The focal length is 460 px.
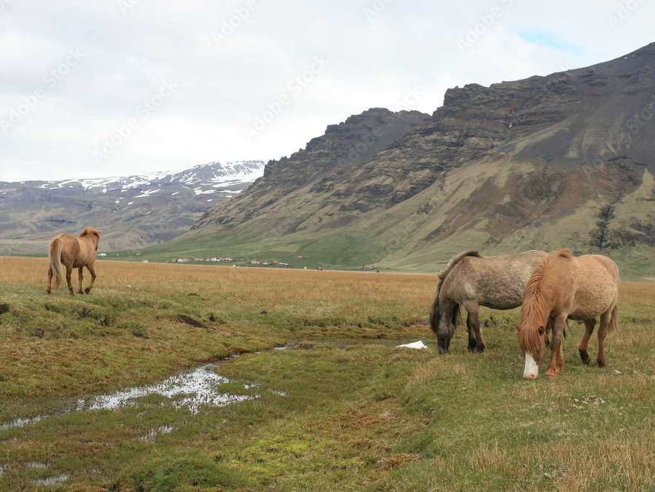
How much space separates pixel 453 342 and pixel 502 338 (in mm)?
2791

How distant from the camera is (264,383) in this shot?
54.7ft

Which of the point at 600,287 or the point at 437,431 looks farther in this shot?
the point at 600,287

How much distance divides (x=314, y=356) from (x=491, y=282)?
27.6ft

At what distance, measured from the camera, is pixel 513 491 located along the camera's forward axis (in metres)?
5.93

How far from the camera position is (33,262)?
48.3 metres

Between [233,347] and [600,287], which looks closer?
[600,287]

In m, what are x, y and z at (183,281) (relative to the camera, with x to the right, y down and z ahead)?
(-11.85, 2.93, 38.14)

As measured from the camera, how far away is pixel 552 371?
1261 centimetres

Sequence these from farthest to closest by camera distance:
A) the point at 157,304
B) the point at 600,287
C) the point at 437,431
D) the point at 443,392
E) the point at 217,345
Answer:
1. the point at 157,304
2. the point at 217,345
3. the point at 600,287
4. the point at 443,392
5. the point at 437,431

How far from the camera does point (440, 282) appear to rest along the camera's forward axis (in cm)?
1886

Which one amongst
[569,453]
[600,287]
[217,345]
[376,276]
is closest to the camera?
[569,453]

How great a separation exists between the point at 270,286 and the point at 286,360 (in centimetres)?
2080

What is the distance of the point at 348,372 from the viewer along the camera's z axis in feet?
59.3

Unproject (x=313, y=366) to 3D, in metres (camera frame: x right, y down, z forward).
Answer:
(-0.57, 4.93, 18.81)

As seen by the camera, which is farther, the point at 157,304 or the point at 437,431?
the point at 157,304

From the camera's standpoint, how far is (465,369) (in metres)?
13.9

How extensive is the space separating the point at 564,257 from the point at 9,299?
2137cm

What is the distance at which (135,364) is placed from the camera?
17.5 metres

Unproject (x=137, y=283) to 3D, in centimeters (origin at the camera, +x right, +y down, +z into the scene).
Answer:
(-1360, 271, 3312)

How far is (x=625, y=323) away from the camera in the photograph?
29.0m

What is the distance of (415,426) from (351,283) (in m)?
37.6

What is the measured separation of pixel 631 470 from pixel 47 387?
48.9 ft
